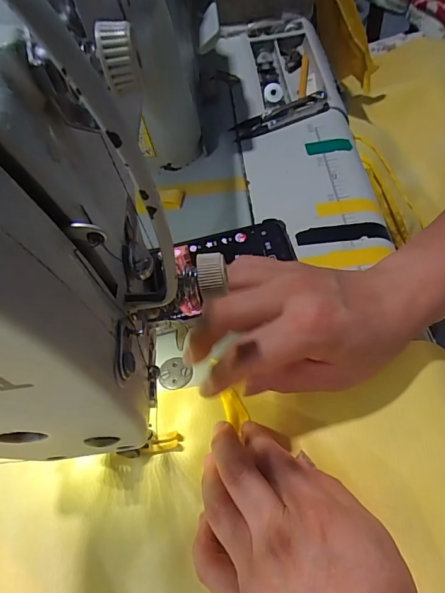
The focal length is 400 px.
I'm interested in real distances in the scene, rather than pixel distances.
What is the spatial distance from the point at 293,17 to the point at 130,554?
1.985 ft

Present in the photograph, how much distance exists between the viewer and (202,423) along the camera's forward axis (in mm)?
259

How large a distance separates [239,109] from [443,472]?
0.391m

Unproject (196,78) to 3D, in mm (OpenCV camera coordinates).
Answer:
(-23, -209, 427)

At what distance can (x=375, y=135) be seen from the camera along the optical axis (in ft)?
2.376

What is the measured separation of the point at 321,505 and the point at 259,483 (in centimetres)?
3.3

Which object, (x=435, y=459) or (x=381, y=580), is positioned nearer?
(x=381, y=580)

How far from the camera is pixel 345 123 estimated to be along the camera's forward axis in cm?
43.0

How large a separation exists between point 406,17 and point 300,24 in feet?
3.195

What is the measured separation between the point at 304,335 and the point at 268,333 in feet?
0.062

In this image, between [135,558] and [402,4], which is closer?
[135,558]

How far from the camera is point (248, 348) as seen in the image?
0.208m

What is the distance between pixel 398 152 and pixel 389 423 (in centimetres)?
62.1

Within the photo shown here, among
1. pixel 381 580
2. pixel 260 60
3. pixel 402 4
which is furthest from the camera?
pixel 402 4

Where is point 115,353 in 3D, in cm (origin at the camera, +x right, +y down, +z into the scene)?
(-3.2, 1.8, 12.6)

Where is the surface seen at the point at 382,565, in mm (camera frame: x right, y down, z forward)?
(73, 123, 164)

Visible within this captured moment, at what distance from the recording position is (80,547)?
0.723ft

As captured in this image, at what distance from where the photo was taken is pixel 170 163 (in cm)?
40.5

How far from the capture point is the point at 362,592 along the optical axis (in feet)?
0.523

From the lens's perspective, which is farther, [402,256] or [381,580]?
[402,256]

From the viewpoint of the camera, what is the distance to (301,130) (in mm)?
419

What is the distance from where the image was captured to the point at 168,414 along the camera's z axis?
26.5 centimetres

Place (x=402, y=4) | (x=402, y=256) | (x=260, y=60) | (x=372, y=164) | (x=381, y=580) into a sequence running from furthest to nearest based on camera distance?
(x=402, y=4) > (x=372, y=164) > (x=260, y=60) > (x=402, y=256) > (x=381, y=580)
